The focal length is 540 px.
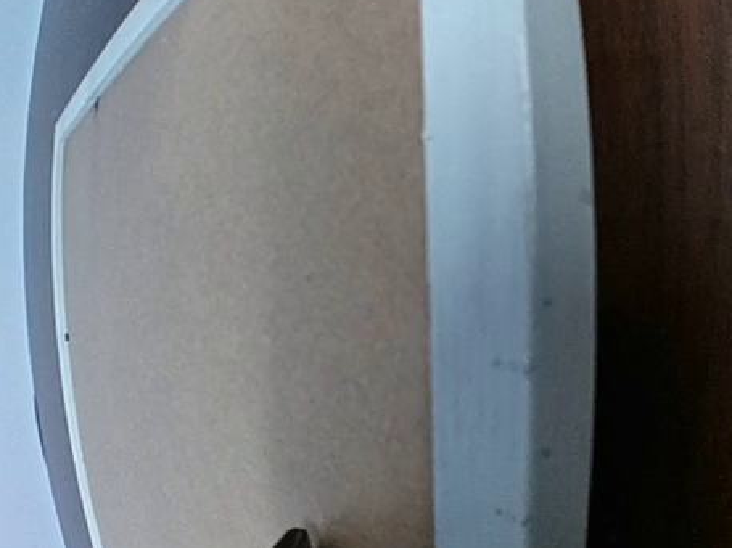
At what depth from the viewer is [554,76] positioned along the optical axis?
0.183ft

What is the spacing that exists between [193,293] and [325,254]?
2.78 inches

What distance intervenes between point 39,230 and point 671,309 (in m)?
0.478

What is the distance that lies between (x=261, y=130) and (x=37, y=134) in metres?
0.421

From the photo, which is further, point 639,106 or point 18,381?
point 18,381

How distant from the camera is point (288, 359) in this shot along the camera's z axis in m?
0.125

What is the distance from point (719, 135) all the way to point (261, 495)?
137mm

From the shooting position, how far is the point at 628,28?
76 mm

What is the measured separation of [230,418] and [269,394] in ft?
0.083

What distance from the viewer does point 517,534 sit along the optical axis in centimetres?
5.8

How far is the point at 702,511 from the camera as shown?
2.76 inches

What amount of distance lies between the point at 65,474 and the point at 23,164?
32.7 cm

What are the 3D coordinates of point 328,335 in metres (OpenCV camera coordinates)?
(-0.008, 0.013, 0.113)

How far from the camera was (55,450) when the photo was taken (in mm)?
444

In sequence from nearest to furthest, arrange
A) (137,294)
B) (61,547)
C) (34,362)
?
(137,294), (34,362), (61,547)

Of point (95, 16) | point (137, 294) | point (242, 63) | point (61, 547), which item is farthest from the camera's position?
point (61, 547)

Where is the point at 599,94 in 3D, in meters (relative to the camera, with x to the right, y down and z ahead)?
(0.039, -0.030, 0.081)

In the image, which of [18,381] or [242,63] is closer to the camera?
[242,63]

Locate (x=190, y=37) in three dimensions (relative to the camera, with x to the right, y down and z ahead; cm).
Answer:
(-6.0, -7.8, 16.3)

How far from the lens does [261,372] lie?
0.135 metres

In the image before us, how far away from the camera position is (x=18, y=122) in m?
0.501

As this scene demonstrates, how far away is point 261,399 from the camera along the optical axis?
135 mm

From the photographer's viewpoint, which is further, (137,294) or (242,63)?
(137,294)
